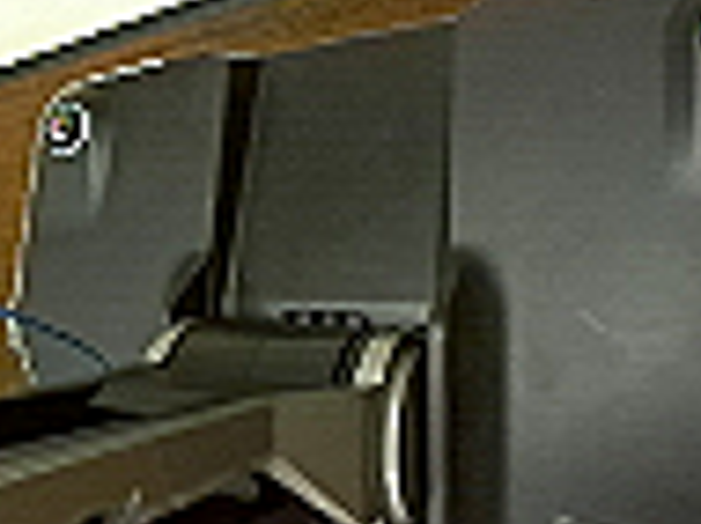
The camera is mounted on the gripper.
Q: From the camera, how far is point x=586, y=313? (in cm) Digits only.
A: 43.0
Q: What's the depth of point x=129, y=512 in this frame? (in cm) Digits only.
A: 14.8
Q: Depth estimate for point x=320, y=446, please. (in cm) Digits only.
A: 33.5
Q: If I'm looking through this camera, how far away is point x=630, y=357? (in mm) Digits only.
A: 423
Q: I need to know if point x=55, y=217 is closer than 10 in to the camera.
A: No.
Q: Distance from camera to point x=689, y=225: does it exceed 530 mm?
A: No.
